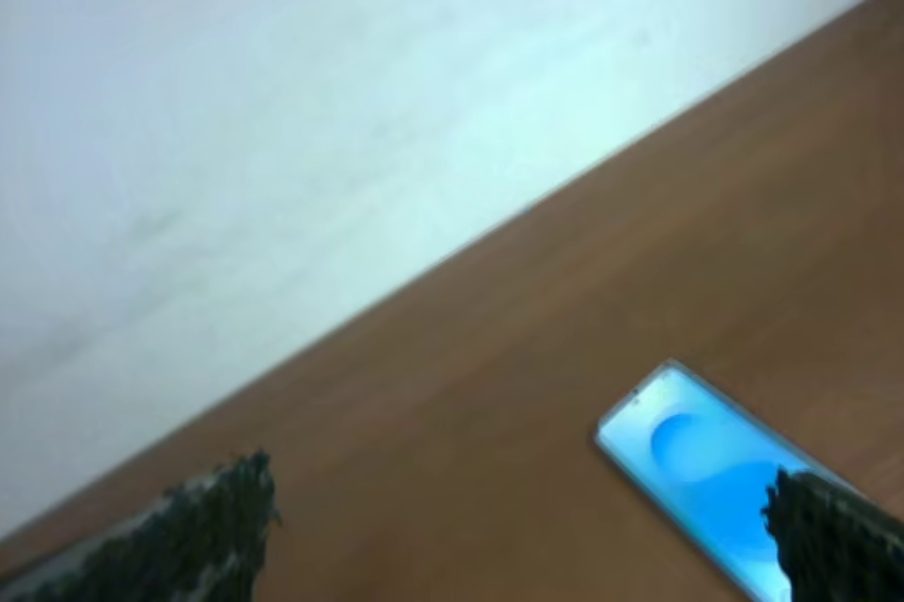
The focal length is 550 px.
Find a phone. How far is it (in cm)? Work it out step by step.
Position in the image: (688, 443)
Edge pixels: (681, 529), (760, 421)
Apparent size = √((760 - 681)² + (529 - 421)²) = 134 px
Physical size ≈ 8.1 cm
Depth = focal length × physical size / apparent size = 550 × 8.1 / 134 = 33.2 cm
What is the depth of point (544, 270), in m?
0.483
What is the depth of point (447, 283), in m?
0.515
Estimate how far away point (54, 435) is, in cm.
45.9
